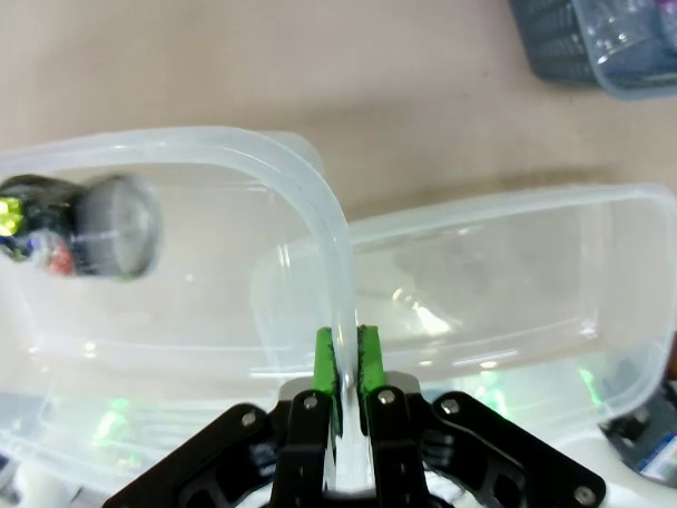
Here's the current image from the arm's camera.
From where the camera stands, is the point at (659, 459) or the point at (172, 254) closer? The point at (172, 254).
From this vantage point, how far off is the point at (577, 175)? Roughly 313 mm.
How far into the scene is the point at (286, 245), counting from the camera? Roughly 330 mm.
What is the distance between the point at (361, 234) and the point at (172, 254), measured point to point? Roughly 167 mm.
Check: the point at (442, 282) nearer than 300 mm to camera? No.
